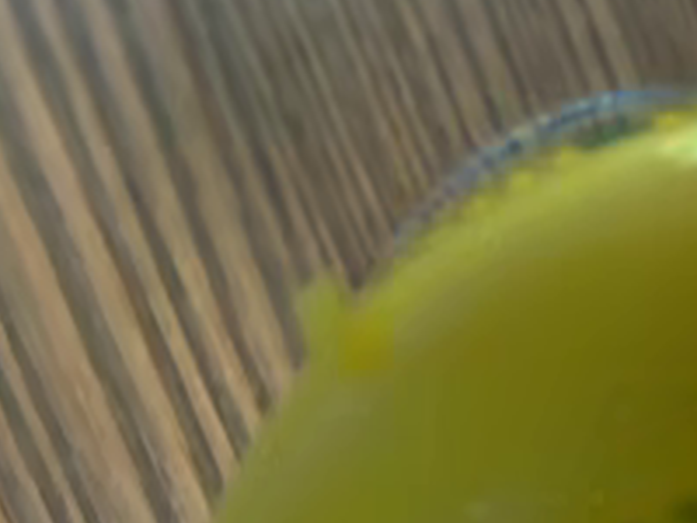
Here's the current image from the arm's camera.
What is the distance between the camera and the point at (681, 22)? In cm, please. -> 11.6 centimetres
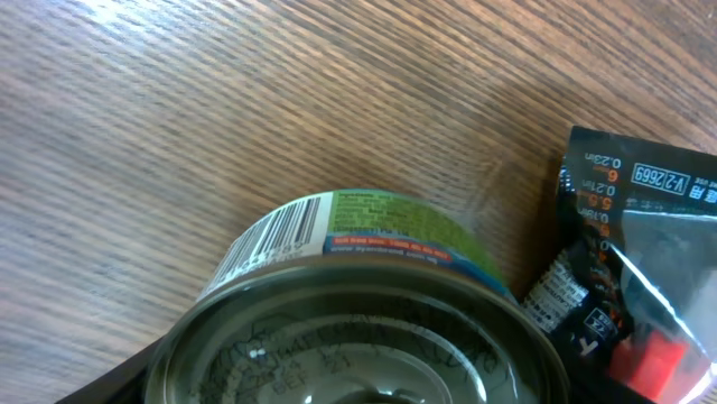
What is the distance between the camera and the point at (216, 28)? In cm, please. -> 8.0 centimetres
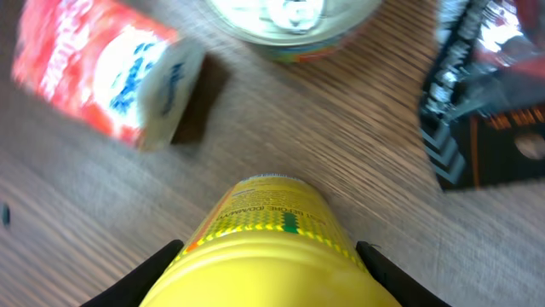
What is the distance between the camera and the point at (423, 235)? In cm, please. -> 12.5 centimetres
